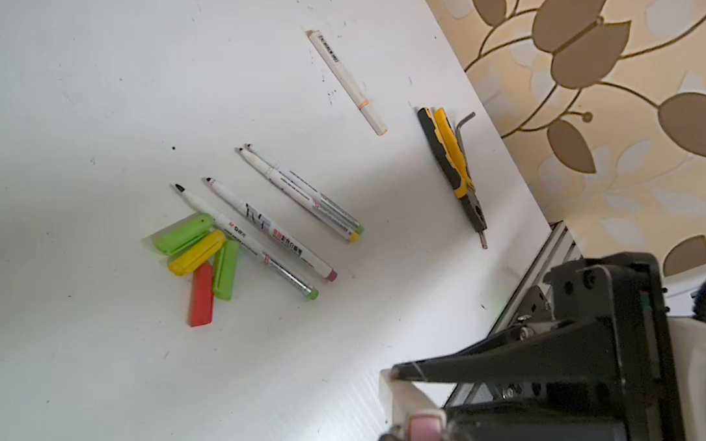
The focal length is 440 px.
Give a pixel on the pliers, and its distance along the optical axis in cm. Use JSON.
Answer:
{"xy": [453, 164], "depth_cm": 57.5}

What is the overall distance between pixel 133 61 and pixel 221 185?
0.112 metres

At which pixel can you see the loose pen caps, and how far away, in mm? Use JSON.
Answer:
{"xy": [184, 233], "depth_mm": 338}

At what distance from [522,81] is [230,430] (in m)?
0.675

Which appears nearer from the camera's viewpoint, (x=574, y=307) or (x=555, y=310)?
(x=574, y=307)

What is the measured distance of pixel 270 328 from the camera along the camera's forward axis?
0.359 m

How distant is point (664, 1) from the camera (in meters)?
0.563

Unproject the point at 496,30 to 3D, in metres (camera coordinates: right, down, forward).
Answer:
(0.257, -0.315, 0.733)

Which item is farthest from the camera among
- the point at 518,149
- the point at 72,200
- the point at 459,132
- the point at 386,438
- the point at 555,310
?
the point at 518,149

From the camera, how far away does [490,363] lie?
0.160 meters

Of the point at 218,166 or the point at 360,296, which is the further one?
the point at 360,296

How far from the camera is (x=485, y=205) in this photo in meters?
0.614

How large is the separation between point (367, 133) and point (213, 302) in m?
0.258

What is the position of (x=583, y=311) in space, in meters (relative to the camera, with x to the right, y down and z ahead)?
(0.094, 0.035, 0.164)

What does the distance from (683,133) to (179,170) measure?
69.3 cm

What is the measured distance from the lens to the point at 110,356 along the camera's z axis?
11.55 inches

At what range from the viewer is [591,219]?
73.5cm

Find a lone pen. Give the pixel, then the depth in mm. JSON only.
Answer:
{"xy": [345, 82], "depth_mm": 516}

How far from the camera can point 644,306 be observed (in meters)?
0.149

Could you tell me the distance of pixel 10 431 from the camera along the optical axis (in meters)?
0.258
